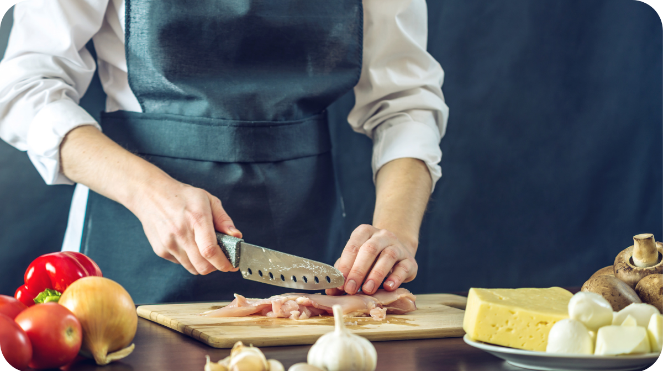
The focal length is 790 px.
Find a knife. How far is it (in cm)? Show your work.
Position in the image: (278, 266)
Edges: (219, 245), (341, 285)
Size in the image = sqrt((341 - 219)^2 + (285 - 245)^2) = 128 px
Physical size: about 16.7 cm
Depth = focal length * physical size / size in the image = 790 * 16.7 / 128 = 103.1 cm
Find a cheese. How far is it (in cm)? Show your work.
Position in the image: (514, 315)
Edges: (463, 319), (567, 311)
Size in the image = sqrt((567 - 463)^2 + (319 - 311)^2) = 104 px
Physical size: about 10.2 cm
Depth = focal length * physical size / size in the image = 790 * 10.2 / 104 = 77.5 cm
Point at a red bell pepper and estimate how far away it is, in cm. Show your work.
Position in the image: (53, 276)
Edges: (14, 295), (91, 259)
Size in the image = sqrt((91 - 14)^2 + (295 - 259)^2) = 85 px
Physical size: about 10.1 cm
Depth = focal length * physical size / size in the image = 790 * 10.1 / 85 = 93.9 cm
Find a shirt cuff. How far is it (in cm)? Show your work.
Position in the image: (53, 136)
Edges: (40, 175), (68, 99)
Size in the image = sqrt((68 - 40)^2 + (175 - 99)^2) = 81 px
Physical size: about 11.4 cm
Depth = focal length * physical size / size in the image = 790 * 11.4 / 81 = 111.2 cm
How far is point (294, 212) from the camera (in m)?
1.269
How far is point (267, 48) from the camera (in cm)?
122.8
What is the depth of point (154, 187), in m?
1.044
